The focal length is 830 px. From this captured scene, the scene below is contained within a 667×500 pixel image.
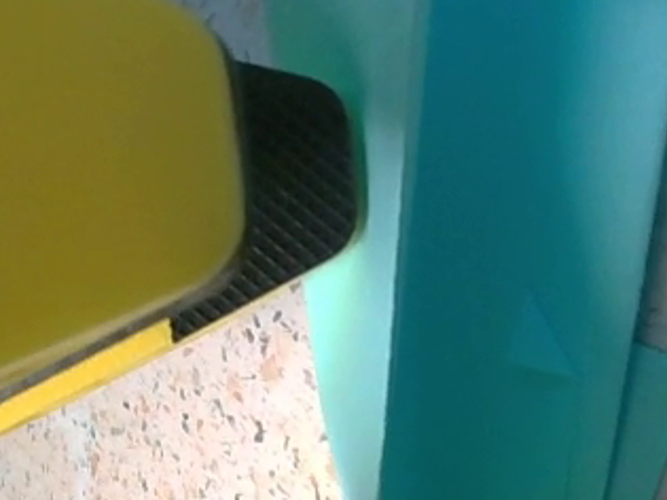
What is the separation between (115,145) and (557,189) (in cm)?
5.6

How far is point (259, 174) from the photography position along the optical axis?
0.076 m

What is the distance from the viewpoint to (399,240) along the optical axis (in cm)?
9.6

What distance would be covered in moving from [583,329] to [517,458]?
16 millimetres

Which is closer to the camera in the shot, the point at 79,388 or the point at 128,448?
the point at 79,388

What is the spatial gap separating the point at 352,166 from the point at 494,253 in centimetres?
2.3

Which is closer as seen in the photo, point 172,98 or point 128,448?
point 172,98

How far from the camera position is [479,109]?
9.2 centimetres

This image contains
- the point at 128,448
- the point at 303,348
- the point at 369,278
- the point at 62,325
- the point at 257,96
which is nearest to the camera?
the point at 62,325

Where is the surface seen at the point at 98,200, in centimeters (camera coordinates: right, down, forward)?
(-1.2, -0.2, 4.2)

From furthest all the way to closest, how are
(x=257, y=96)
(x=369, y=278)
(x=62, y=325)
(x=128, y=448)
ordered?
1. (x=128, y=448)
2. (x=369, y=278)
3. (x=257, y=96)
4. (x=62, y=325)

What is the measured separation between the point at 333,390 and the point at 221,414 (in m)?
0.034

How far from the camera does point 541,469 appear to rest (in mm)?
88

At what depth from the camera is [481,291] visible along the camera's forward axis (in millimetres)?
93

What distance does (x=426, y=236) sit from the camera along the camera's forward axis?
0.097 meters

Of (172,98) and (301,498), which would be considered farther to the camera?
(301,498)

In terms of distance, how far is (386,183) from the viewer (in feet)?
0.313

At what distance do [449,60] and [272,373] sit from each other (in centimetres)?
6.0

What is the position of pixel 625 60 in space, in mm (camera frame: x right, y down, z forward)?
(28, -18, 81)

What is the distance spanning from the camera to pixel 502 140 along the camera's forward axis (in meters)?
0.091

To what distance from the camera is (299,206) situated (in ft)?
0.253

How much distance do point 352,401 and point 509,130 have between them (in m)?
0.042

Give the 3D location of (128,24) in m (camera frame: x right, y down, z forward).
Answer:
(-0.010, -0.011, 0.043)
